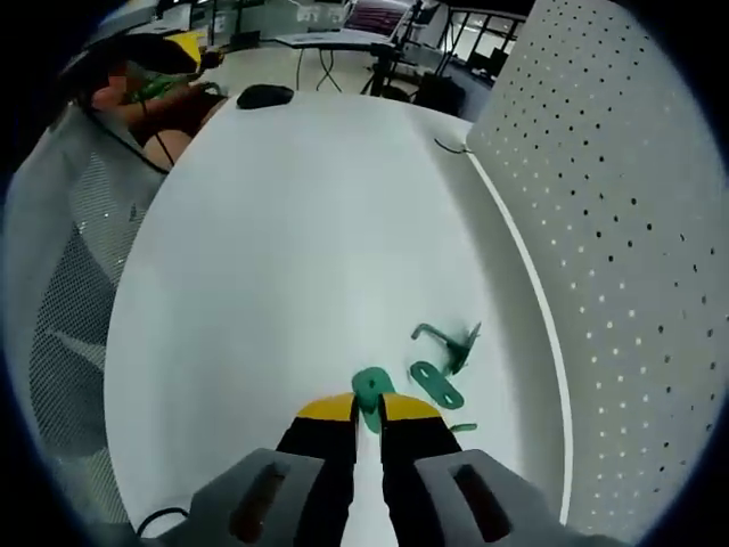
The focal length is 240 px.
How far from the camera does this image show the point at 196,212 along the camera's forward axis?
0.179 meters

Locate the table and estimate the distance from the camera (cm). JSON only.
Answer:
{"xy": [285, 228], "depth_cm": 19.1}

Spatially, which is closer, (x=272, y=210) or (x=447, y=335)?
(x=447, y=335)

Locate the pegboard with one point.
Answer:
[615, 228]

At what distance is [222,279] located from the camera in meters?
0.158

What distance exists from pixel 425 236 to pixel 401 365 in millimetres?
121

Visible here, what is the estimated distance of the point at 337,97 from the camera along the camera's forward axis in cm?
35.7

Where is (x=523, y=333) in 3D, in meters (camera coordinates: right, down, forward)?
(0.148, 0.049, 0.193)

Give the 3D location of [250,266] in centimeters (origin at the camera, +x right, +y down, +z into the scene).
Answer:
(-9.1, -1.2, 16.8)

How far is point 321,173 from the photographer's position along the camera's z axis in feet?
0.763

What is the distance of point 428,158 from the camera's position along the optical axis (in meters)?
0.295

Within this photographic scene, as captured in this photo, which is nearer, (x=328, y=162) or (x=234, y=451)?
(x=234, y=451)

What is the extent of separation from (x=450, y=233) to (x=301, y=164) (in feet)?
0.575

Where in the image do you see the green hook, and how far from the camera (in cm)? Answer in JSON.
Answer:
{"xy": [447, 340], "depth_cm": 16.7}

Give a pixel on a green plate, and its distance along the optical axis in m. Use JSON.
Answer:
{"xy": [369, 393], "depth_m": 0.122}

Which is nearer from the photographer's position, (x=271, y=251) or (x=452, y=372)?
(x=452, y=372)

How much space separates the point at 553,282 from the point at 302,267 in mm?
245

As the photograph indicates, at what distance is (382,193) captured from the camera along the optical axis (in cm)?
23.5

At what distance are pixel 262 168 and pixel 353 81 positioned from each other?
3.430 metres

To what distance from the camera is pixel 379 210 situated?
223mm

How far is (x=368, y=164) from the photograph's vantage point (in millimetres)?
256
